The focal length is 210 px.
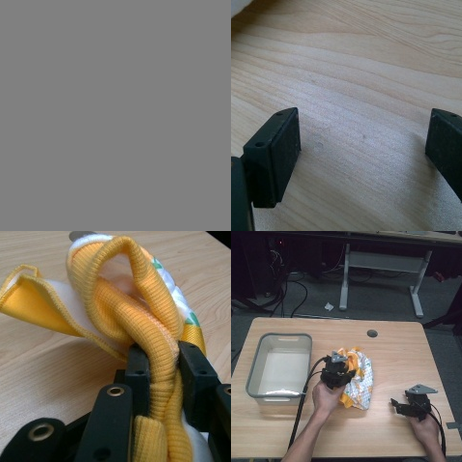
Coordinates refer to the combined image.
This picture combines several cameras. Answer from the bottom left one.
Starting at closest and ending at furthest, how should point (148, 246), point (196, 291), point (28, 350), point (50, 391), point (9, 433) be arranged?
point (9, 433) < point (50, 391) < point (28, 350) < point (196, 291) < point (148, 246)

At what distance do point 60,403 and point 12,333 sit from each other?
0.091 m

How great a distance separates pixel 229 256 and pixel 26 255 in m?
0.344

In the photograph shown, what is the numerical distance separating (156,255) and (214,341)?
6.98 inches

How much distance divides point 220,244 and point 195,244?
0.196 ft

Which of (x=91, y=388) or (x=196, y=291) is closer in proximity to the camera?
(x=91, y=388)

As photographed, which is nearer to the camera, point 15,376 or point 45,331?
point 15,376

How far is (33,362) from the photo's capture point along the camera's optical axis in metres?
0.206

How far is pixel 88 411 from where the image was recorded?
185mm

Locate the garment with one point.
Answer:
(149, 317)

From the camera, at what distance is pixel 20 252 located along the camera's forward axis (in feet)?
0.971

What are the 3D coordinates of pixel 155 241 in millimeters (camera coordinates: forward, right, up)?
(359, 70, 183)

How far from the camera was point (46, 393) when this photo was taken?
19.1 centimetres

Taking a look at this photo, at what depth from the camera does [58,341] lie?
0.730 feet

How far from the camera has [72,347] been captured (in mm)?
220

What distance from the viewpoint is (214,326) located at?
260 mm

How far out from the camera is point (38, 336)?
0.224 m

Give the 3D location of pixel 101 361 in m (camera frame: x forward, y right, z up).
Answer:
(0.214, -0.013, -0.015)
